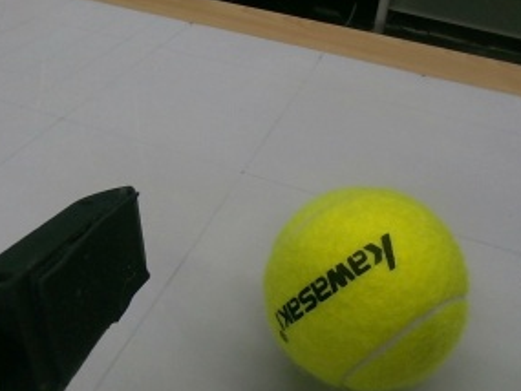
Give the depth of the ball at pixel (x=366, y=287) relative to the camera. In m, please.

approx. 0.105 m

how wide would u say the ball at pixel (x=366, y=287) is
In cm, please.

approx. 6.2 cm

